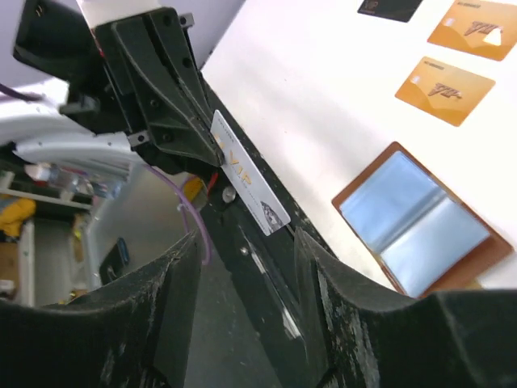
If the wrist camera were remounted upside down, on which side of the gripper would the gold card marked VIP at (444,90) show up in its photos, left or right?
left
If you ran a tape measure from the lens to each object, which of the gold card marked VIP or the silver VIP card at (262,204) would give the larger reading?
the gold card marked VIP
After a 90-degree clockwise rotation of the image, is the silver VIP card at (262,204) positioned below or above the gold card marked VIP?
above
